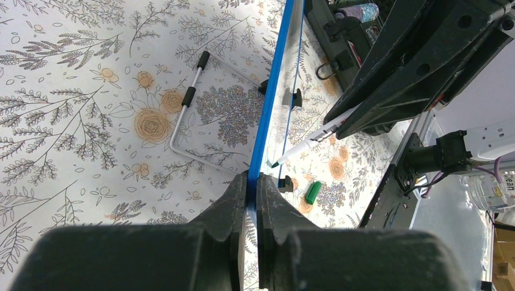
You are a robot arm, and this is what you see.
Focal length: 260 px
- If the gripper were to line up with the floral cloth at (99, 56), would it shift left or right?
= left
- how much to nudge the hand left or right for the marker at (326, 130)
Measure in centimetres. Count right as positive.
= +5.8
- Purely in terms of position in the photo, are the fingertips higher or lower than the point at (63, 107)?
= lower
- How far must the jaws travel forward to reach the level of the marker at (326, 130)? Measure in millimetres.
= 69
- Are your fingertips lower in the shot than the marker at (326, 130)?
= yes
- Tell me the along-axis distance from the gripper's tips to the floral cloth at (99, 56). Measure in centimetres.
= 17.2
